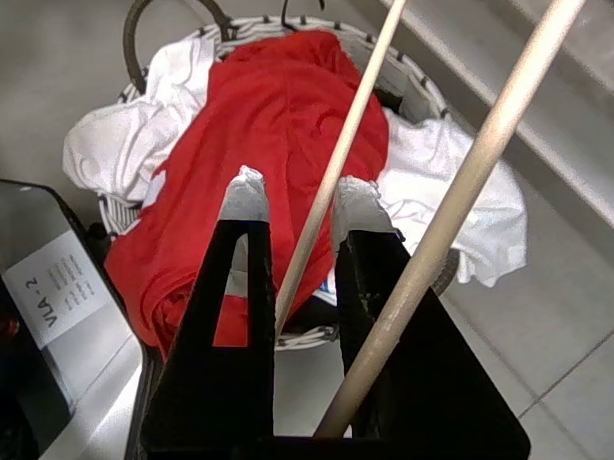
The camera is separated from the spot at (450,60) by 893 mm.
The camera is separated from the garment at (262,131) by 487 mm.
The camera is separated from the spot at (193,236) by 491 mm.
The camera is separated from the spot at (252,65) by 498 mm.
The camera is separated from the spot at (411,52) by 940 mm.
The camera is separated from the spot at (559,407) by 854 mm.
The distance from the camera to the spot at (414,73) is 580 mm.
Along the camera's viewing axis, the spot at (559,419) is 850 mm out.
